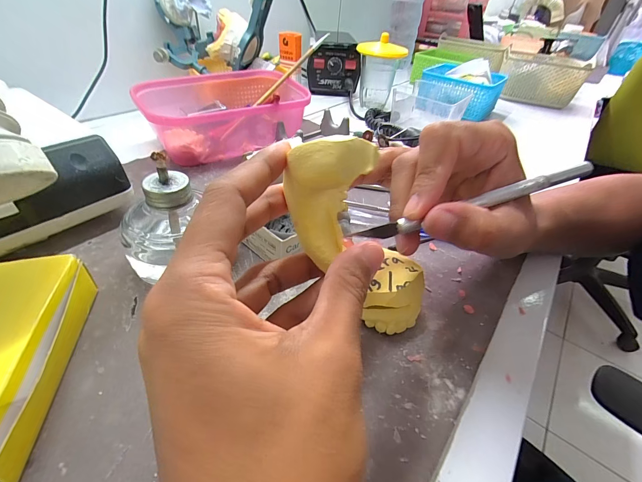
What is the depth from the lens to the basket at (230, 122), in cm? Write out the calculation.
Edge pixels: (144, 117), (311, 94)
Physical span across the view ≈ 21.4 cm
Span in the image = √((311 - 144)² + (117 - 94)²) = 169 px
Focal length ≈ 300 px
Depth = focal length × physical span / span in the image = 300 × 21.4 / 169 = 38.0 cm
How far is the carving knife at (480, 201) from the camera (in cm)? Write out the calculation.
Edge pixels: (364, 237), (593, 168)
Physical span across the view ≈ 12.7 cm
Span in the image = √((593 - 364)² + (237 - 168)²) = 239 px
Depth = focal length × physical span / span in the image = 300 × 12.7 / 239 = 15.9 cm
